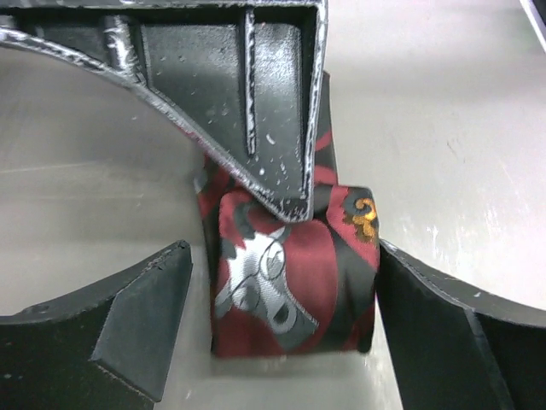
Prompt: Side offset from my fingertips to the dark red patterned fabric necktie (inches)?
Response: right: 0.2 inches

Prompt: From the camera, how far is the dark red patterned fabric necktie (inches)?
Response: 4.6 inches

